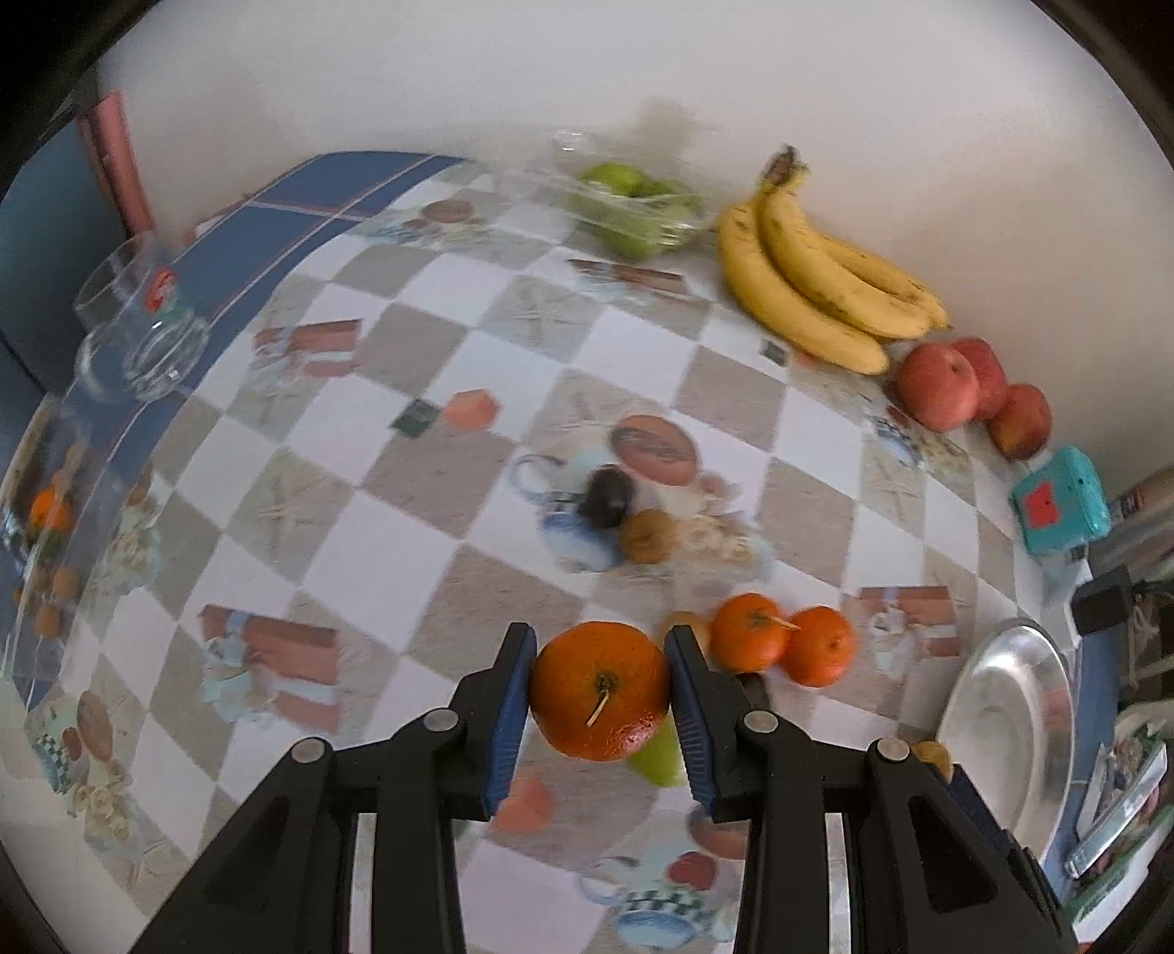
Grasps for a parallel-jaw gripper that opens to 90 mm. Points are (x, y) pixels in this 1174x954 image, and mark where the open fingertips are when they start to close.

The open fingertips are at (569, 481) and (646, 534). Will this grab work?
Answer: No

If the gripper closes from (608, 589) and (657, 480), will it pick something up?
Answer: Yes

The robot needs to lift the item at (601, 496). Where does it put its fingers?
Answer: [[593, 557], [655, 495]]

